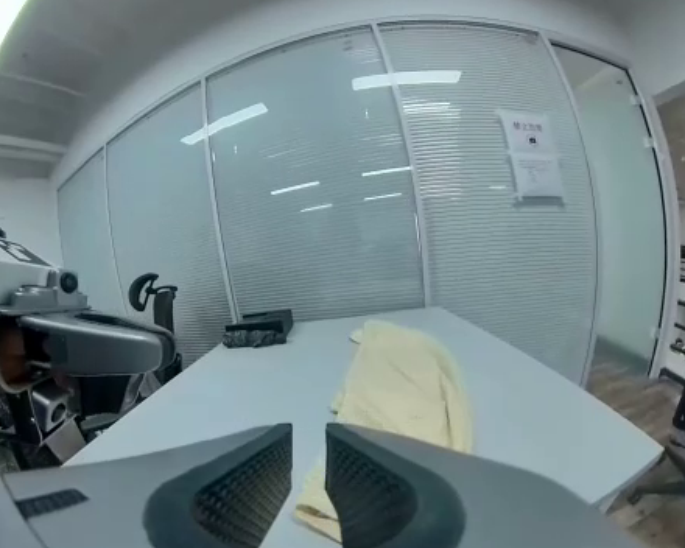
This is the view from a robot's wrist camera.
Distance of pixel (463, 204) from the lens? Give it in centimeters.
Around 111.1 centimeters.
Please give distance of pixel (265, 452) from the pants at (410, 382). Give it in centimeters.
Around 44.9 centimeters.
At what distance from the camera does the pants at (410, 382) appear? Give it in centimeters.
Around 46.0 centimeters.
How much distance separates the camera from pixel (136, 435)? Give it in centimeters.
Around 30.2 centimeters.
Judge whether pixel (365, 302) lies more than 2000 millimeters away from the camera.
No.
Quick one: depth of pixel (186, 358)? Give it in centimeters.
Around 135.3 centimeters.
